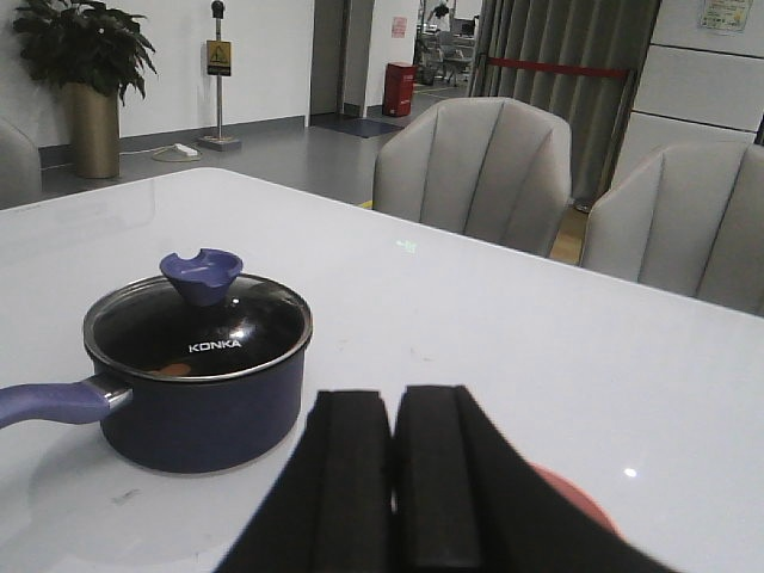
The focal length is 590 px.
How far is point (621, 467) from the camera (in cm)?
50.1
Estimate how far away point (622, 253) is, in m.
1.24
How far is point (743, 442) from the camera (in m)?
0.55
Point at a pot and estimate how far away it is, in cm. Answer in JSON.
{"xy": [197, 346], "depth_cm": 43.8}
